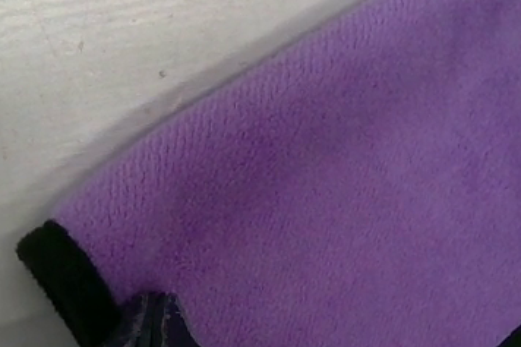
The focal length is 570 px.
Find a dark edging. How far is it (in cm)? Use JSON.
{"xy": [59, 264], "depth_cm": 13.8}
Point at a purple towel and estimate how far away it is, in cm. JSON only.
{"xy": [378, 213], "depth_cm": 18.6}
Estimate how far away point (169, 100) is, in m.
0.149
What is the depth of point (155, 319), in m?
0.122
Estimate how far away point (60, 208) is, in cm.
14.1
